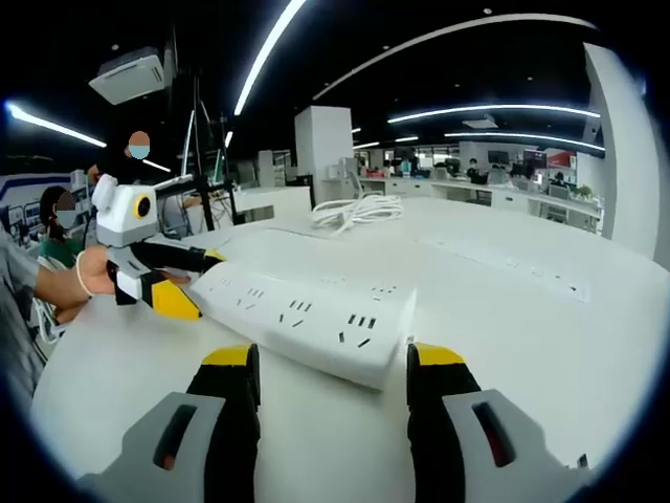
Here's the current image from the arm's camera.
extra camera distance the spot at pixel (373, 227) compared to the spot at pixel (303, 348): 32.9 cm
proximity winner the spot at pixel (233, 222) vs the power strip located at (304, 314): the power strip located at (304, 314)
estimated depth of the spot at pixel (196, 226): 173.2 cm
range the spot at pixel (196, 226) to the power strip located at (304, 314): 202.3 cm
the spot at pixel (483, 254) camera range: 27.7 cm
